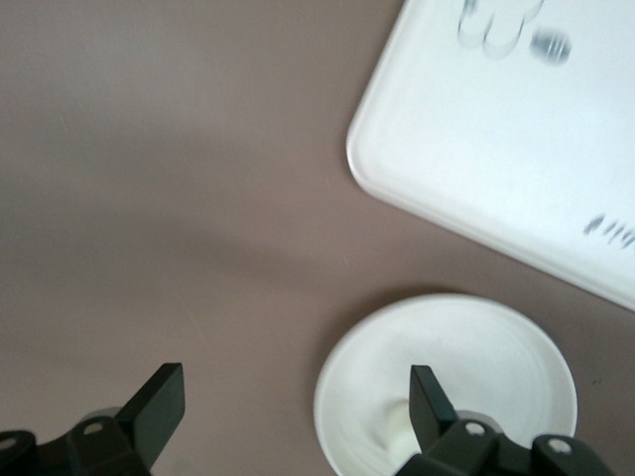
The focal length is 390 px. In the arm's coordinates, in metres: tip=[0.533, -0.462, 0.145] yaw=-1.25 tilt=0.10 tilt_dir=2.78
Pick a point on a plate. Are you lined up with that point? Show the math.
Plate: pixel (501, 371)
Spot straight below the gripper: (319, 290)
Error right in the picture ≈ 0.144 m
Error up in the picture ≈ -0.067 m
Picture right, in the arm's axes = (cos(yaw), sin(yaw)) = (cos(-1.25), sin(-1.25)) = (0.315, -0.949)
Picture up, in the arm's axes = (-sin(yaw), cos(yaw)) = (0.949, 0.315)
Move = error right × picture right + error up × picture up = 0.144 × (0.315, -0.949) + (-0.067) × (0.949, 0.315) = (-0.018, -0.158) m
New position = tip + move = (0.533, -0.462) + (-0.018, -0.158) = (0.515, -0.620) m
Distance to move = √((-0.018)² + (-0.158)²) = 0.159 m
Lined up (within 0.02 m)? 0.159 ≥ 0.02, so no
